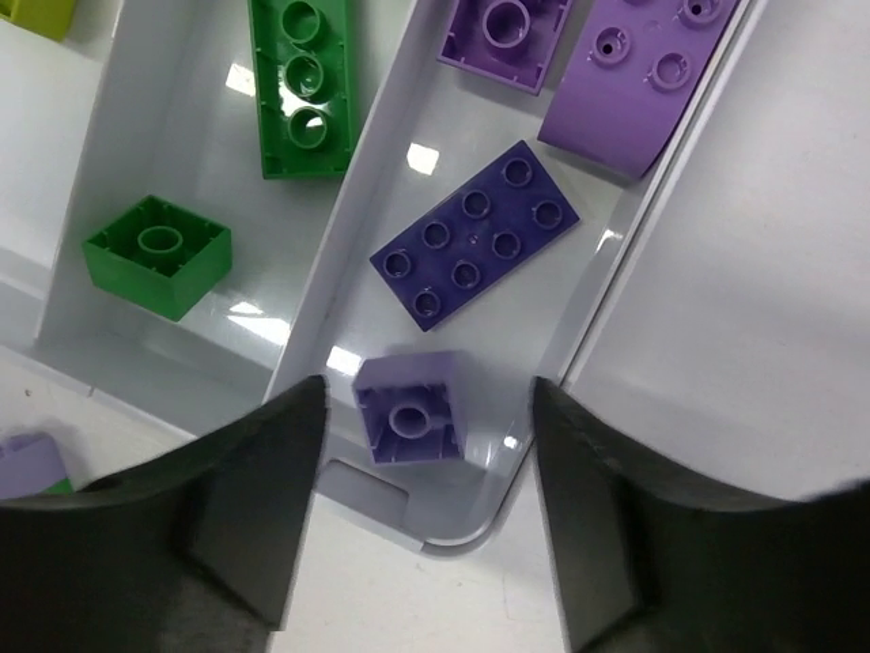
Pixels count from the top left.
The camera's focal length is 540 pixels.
Looking at the picture, would you say the green brick seen at column 161, row 255 is left or right of the tray seen at column 442, row 121?
Left
I need the square yellow-green brick seen at column 44, row 23 at the tray seen at column 442, row 121. Do I move it left or right in the picture?
Right
Is the green brick seen at column 161, row 255 down or up from the tray seen at column 442, row 121, going by the image?
Down
